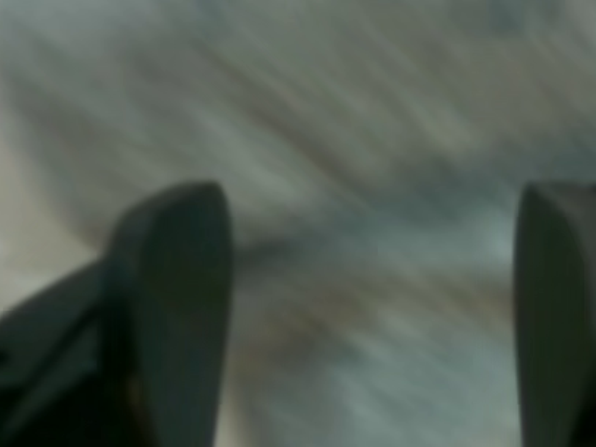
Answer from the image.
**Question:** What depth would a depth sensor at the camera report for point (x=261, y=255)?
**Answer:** 0.169m

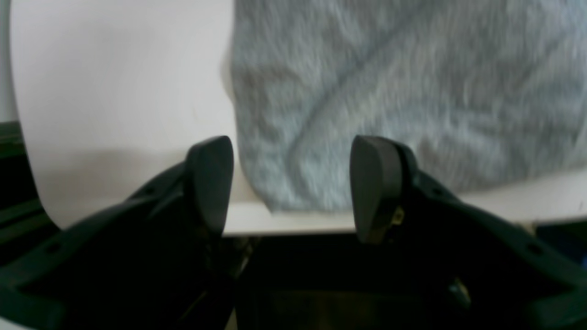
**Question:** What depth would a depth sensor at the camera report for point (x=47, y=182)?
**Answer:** 0.258m

